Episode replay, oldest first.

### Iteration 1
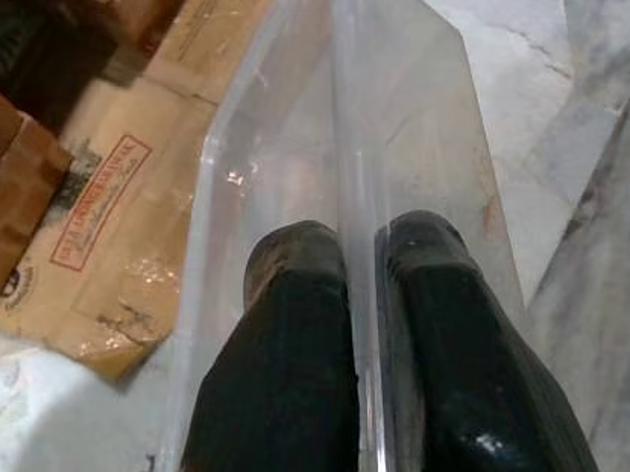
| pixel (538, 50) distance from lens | 30.7 inches |
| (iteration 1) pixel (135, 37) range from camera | 29.0 inches |

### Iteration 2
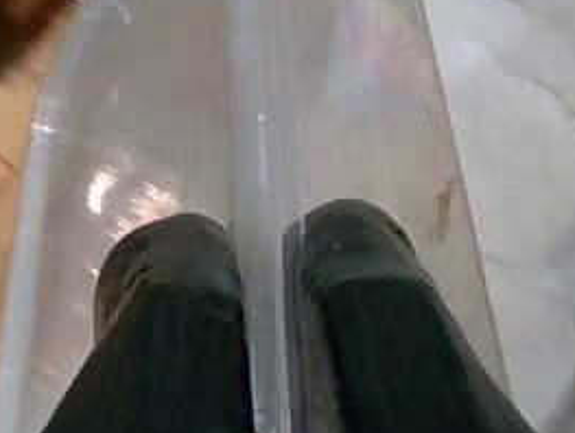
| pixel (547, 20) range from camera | 34.5 inches |
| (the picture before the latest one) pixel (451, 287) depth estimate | 2.8 inches |
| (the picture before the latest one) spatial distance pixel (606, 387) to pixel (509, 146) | 11.8 inches |
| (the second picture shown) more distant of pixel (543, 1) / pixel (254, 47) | Pixel (543, 1) |
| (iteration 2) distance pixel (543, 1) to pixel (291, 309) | 34.0 inches |
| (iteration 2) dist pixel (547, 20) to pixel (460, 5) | 3.4 inches |
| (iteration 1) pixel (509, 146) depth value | 29.5 inches |
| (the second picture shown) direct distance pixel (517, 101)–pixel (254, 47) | 30.5 inches |
